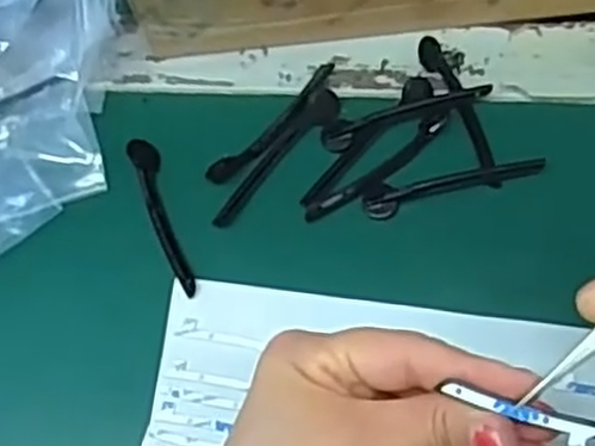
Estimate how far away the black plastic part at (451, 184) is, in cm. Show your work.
Opposite edges: (364, 211), (545, 160)
True size ~ 7.6 cm
Apparent size = sqrt((545 - 364)**2 + (211 - 160)**2) = 188 px
Focal length ~ 860 px
Depth = focal length * true size / apparent size = 860 * 7.6 / 188 = 34.8 cm
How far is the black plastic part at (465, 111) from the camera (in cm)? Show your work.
Opposite edges: (421, 38), (501, 184)
True size ~ 7.0 cm
Apparent size = sqrt((501 - 421)**2 + (184 - 38)**2) = 166 px
Depth = focal length * true size / apparent size = 860 * 7.0 / 166 = 36.3 cm
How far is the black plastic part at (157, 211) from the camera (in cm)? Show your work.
Opposite edges: (137, 138), (193, 297)
True size ~ 6.9 cm
Apparent size = sqrt((193 - 137)**2 + (297 - 138)**2) = 169 px
Depth = focal length * true size / apparent size = 860 * 6.9 / 169 = 35.1 cm
